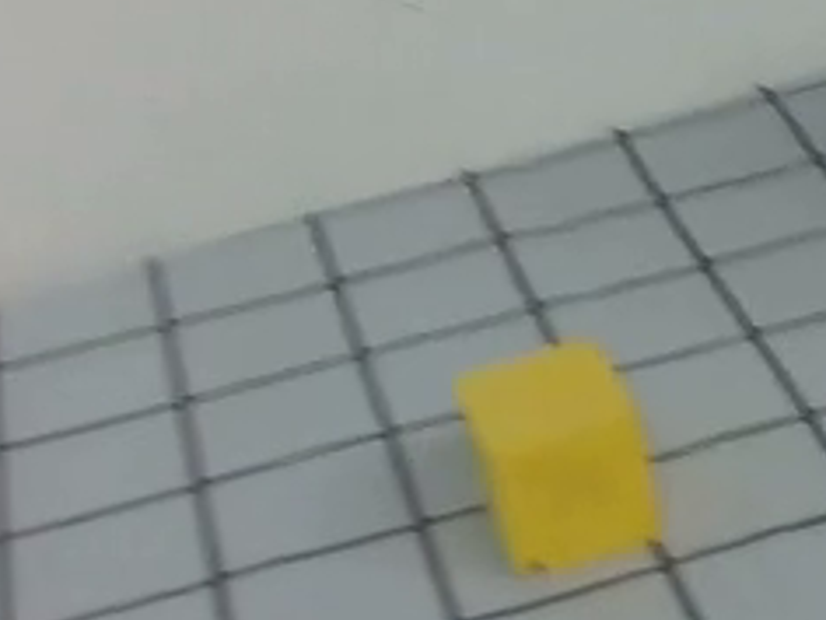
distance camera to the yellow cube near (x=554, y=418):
47 centimeters
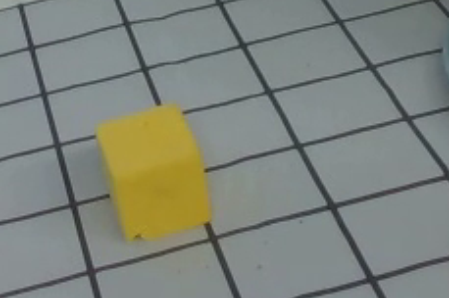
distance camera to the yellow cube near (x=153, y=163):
45 centimeters
